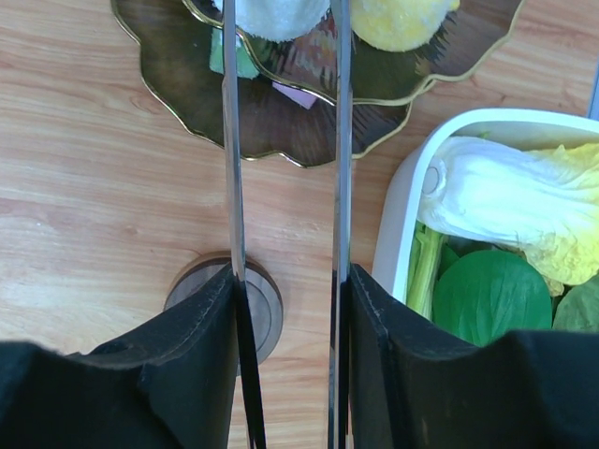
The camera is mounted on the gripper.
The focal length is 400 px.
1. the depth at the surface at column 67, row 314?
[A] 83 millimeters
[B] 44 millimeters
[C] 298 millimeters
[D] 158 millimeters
C
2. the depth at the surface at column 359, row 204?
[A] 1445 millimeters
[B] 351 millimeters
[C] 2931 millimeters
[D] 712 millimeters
B
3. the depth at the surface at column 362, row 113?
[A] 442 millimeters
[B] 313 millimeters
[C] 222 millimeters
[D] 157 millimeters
B
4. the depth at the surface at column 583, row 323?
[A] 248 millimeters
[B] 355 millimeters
B
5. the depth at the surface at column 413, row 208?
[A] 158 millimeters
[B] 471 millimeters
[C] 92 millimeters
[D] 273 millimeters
D
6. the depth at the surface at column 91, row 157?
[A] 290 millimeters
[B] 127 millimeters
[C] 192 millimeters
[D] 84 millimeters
A
